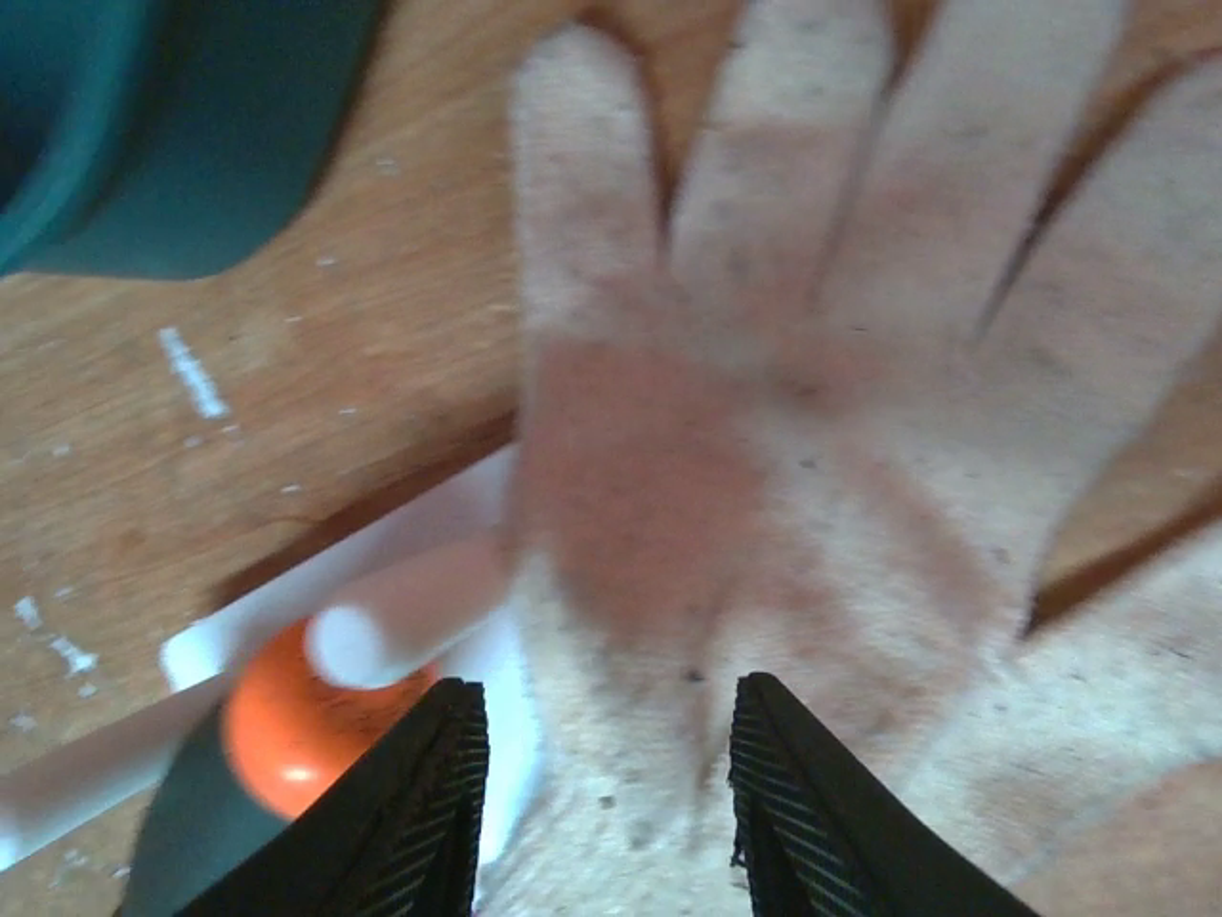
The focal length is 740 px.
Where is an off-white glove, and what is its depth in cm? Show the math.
Pixel: (821, 411)
Edges: (521, 446), (1101, 467)
Apparent size = √((1101 - 521)² + (467 - 446)²) = 580 px
Physical size ≈ 10.3 cm
Depth = focal length × physical size / apparent size = 740 × 10.3 / 580 = 13.1 cm
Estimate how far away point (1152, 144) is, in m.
0.121
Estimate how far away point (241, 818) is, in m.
0.111
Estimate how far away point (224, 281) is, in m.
0.179
